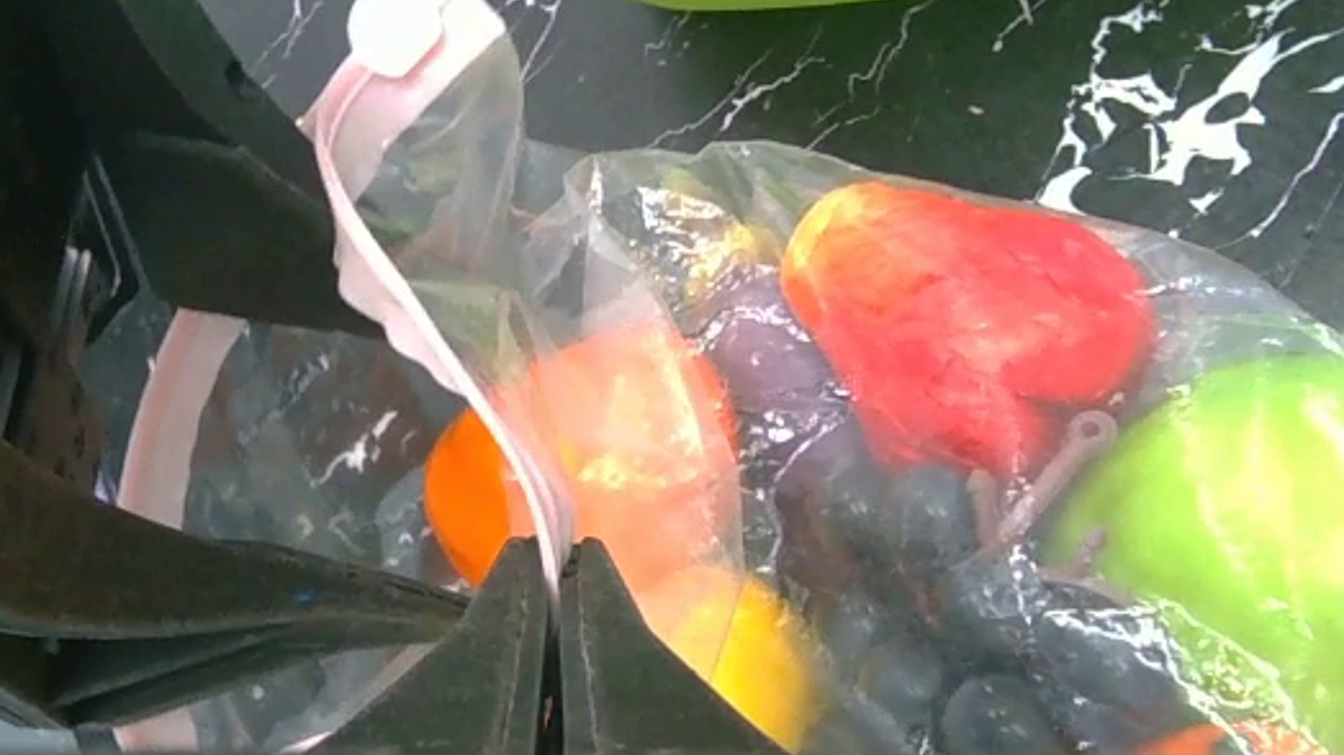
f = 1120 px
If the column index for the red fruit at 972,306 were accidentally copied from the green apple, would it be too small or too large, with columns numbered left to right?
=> Too large
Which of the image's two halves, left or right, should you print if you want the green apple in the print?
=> Right
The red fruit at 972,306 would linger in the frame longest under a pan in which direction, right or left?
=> Right
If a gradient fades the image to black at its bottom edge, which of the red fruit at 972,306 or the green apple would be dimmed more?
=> The green apple
